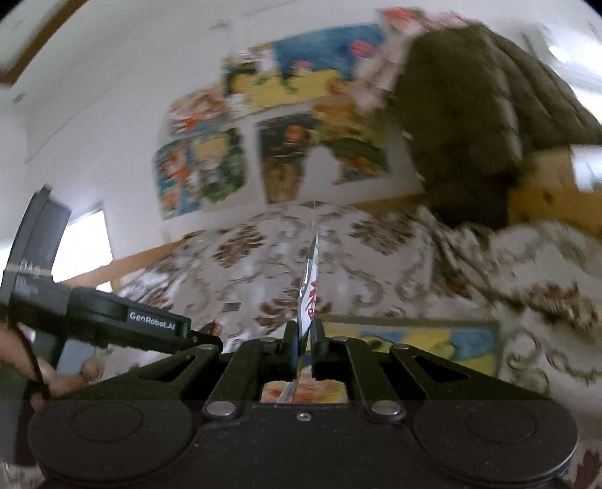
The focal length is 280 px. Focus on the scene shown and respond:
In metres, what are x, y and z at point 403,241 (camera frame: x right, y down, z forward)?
(0.234, -0.043, 0.644)

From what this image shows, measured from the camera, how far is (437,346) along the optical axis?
13.23 inches

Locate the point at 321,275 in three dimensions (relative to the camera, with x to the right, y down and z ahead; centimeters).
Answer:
(3.7, 3.7, 63.1)

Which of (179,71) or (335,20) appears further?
(179,71)

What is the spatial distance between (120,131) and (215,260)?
1183 mm

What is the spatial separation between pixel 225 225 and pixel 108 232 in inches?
32.63

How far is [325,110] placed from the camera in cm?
105.1

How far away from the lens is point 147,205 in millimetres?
1287

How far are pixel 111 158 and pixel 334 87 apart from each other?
127.0cm

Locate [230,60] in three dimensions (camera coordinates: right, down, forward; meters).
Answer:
(-0.356, -0.944, 1.055)

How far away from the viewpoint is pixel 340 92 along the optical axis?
3.353 ft

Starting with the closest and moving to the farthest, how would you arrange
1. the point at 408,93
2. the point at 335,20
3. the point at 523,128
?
the point at 523,128, the point at 408,93, the point at 335,20

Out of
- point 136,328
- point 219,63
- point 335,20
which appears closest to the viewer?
point 136,328

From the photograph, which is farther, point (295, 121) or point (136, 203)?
point (136, 203)

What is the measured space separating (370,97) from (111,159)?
141.2 centimetres

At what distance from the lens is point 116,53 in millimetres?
1099

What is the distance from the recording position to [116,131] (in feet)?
4.013

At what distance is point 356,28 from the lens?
0.935 metres

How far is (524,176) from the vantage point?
453mm

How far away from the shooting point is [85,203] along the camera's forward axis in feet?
4.497

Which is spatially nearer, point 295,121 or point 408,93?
point 408,93

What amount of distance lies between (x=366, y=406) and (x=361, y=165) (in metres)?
1.128

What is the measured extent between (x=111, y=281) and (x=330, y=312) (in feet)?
2.166
